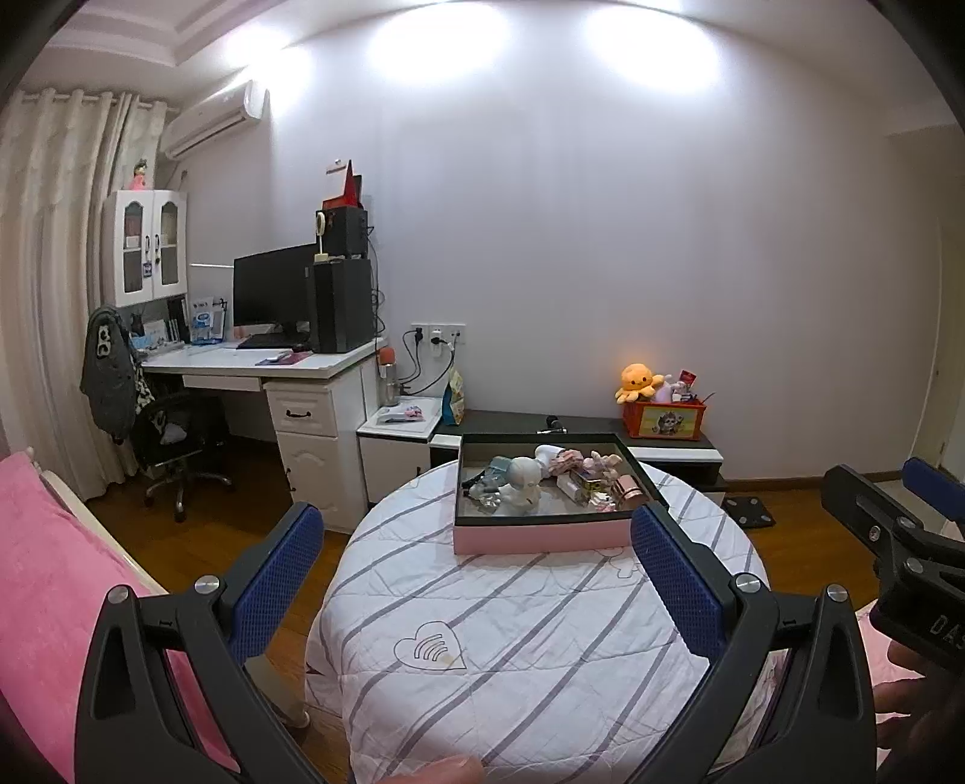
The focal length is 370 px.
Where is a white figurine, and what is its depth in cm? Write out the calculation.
Location: (524, 474)
Edge pixels: (514, 507), (534, 458)
Size in pixels = √((534 − 514)² + (507 − 458)²) = 53 px
Physical size ≈ 6.7 cm
Distance = focal length × physical size ÷ size in pixels = 370 × 6.7 ÷ 53 = 46.8 cm
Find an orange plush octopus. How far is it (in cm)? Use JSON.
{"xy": [638, 385], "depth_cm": 139.9}
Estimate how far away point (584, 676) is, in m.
0.26
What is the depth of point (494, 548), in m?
0.43
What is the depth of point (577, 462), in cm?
55.7
